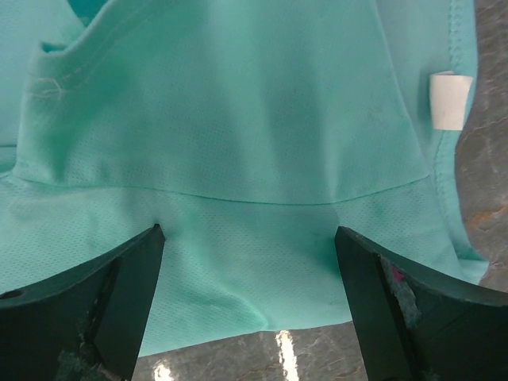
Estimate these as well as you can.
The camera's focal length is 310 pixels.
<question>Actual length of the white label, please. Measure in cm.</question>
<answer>About 2.6 cm, I think.</answer>
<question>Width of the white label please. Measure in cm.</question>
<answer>Around 1.7 cm across.</answer>
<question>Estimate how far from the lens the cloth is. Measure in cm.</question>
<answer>About 14.8 cm from the camera.</answer>
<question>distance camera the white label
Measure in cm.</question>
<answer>The camera is 14.9 cm from the white label.</answer>
